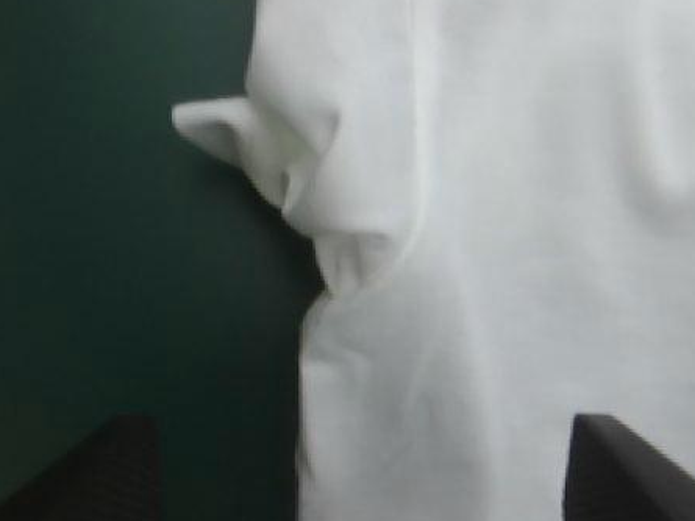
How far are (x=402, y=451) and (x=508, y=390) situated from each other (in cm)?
2.9

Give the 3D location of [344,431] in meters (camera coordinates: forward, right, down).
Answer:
(0.179, -0.001, 0.040)

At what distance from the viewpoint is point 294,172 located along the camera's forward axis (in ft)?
0.61

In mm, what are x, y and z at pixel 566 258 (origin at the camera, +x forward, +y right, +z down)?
(191, 54, -1)

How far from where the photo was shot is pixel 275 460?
0.584ft

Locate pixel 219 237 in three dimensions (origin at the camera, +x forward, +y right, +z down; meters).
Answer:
(0.182, -0.030, -0.005)

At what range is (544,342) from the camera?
0.615 feet

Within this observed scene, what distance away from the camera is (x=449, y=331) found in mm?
183

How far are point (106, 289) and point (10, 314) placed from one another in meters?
0.02

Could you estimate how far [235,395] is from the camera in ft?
0.59

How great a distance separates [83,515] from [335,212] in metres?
0.10

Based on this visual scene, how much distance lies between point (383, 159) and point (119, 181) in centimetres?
6.2

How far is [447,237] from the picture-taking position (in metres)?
0.19

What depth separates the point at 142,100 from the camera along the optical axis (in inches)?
7.29

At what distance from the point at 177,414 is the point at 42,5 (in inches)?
3.99

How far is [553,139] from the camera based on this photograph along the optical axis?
19.5cm

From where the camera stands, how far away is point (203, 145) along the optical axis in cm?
18.4

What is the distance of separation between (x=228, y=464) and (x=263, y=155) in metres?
0.07
